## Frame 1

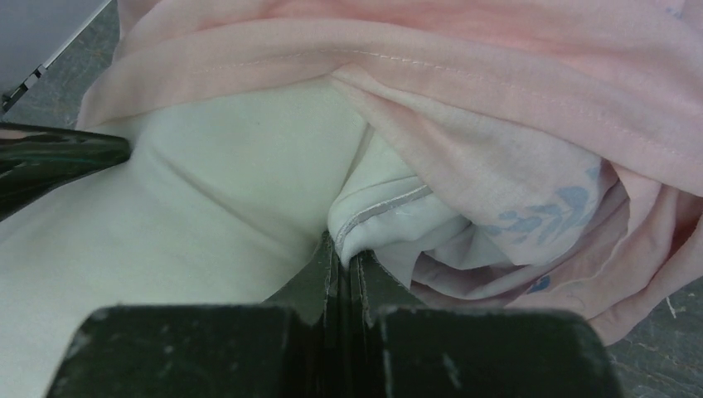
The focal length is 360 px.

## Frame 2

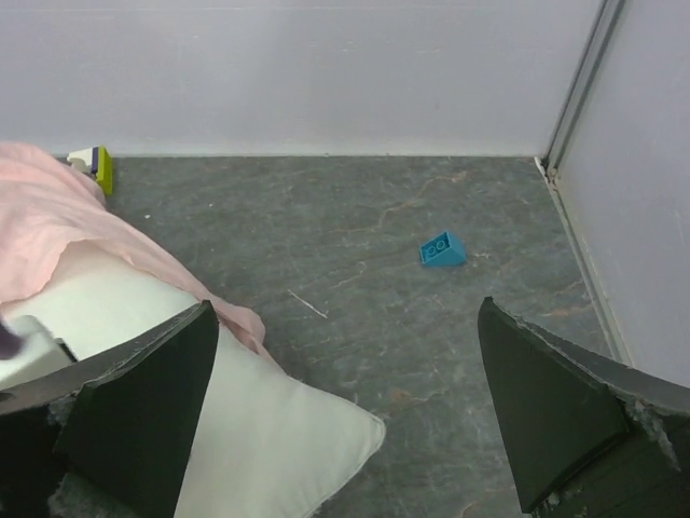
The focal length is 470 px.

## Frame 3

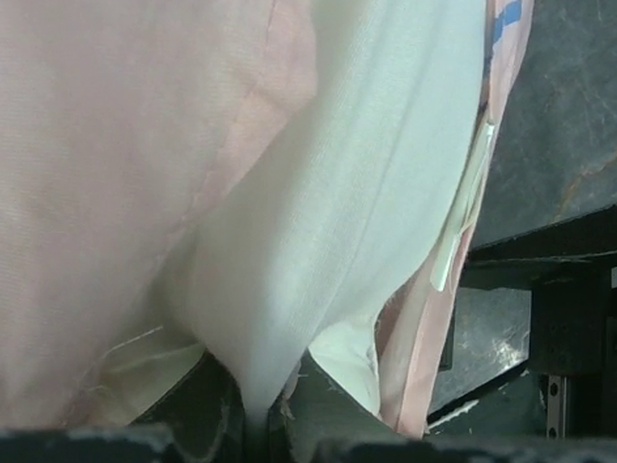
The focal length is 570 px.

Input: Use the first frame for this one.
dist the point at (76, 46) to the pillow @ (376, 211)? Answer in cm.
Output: 61.1
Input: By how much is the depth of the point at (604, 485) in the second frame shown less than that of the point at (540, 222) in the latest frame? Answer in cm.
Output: 32.9
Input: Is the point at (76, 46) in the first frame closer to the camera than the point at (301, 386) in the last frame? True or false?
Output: False
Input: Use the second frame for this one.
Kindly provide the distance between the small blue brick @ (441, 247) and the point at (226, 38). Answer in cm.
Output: 44.3
